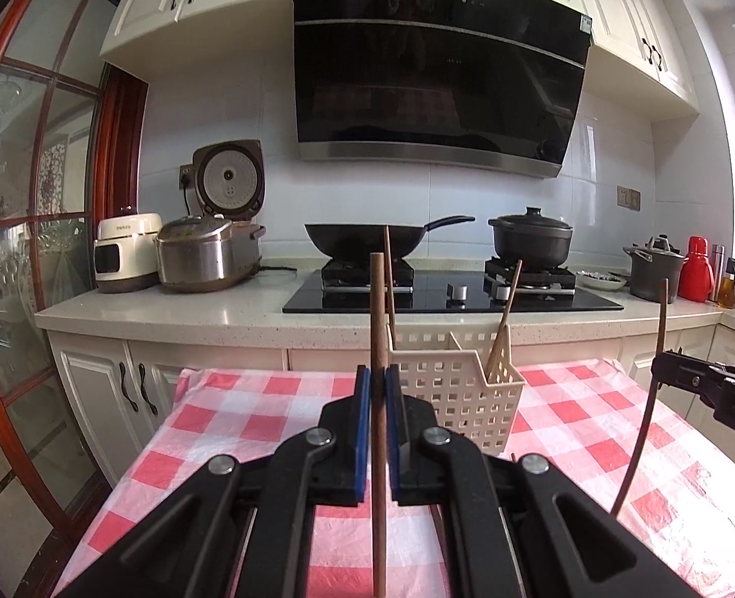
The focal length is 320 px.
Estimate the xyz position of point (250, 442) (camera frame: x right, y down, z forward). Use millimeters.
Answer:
(-151, 184, 356)

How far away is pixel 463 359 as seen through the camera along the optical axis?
0.290 metres

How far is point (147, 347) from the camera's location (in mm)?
540

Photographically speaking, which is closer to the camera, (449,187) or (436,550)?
(436,550)

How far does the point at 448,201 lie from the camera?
1.048 meters

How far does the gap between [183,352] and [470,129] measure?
0.978 m

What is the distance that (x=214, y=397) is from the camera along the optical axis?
44.8 cm

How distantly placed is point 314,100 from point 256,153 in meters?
0.245

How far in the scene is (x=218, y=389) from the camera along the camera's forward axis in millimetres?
472

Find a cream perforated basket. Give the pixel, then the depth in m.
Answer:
[456, 386], 0.299 m

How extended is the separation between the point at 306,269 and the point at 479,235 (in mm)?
627

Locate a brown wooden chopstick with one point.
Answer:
[378, 294]

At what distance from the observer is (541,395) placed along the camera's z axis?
17.72 inches

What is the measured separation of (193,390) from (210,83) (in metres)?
1.122

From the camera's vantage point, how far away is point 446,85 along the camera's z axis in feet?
2.469

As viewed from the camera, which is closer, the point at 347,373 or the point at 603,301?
the point at 347,373

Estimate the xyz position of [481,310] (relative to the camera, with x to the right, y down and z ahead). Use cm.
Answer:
(22.4, 2.3, 59.2)

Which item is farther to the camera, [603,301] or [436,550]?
[603,301]

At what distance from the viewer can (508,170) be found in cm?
95.0

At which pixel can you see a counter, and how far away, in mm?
(175, 304), 636 mm
